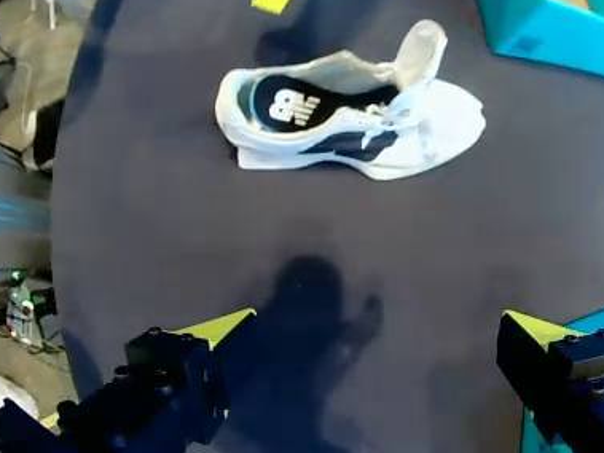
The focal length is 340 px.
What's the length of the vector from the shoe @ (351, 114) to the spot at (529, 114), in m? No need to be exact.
0.30 m.
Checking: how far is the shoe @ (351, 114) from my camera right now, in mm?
269 mm.
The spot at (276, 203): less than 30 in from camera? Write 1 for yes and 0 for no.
1
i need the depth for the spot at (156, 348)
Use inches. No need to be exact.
3 in.
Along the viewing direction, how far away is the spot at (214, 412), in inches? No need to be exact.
3 in.
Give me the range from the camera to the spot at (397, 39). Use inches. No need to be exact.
15 in.
